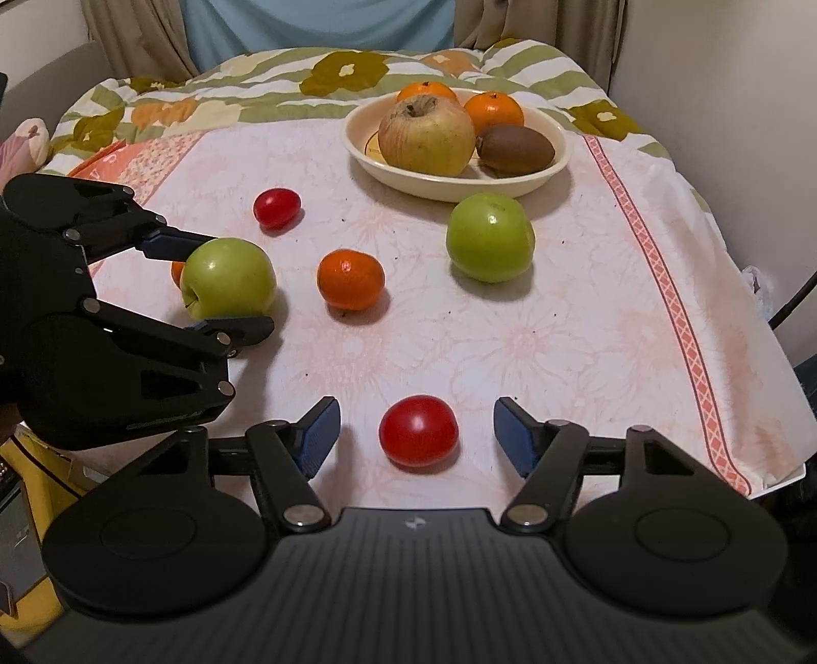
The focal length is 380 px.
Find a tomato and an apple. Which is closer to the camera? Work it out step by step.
Tomato: at (418, 432), depth ≈ 14.8 cm
Apple: at (489, 238), depth ≈ 19.9 cm
Depths: 14.8 < 19.9
Closer to the camera: tomato
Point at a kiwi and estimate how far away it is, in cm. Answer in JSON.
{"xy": [509, 148], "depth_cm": 27.2}
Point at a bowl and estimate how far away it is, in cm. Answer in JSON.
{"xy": [427, 187], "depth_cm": 25.0}
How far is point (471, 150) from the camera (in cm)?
25.2
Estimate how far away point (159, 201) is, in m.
0.299
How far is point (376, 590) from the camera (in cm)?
4.0
